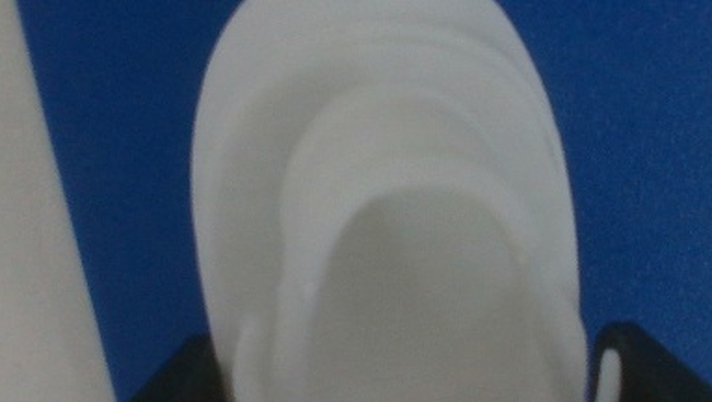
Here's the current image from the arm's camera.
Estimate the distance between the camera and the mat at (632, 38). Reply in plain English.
128 millimeters from the camera.

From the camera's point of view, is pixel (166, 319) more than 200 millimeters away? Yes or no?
No.

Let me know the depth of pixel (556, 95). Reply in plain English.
The depth is 131 millimeters.

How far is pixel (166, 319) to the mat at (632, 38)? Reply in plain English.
Around 90 millimeters, point to point.

